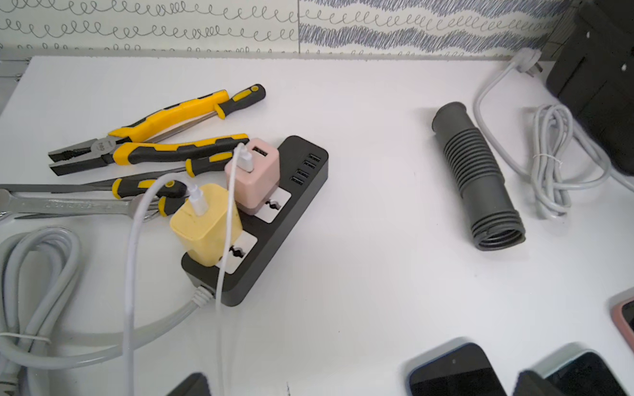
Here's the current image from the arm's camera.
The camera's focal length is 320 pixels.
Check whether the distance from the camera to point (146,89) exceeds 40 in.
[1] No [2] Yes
1
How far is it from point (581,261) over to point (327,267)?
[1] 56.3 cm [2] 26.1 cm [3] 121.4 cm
2
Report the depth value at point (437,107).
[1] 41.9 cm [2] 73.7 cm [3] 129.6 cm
1
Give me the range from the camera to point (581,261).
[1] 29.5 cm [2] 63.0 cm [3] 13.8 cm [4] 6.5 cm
1
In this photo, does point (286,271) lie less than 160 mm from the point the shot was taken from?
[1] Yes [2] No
2
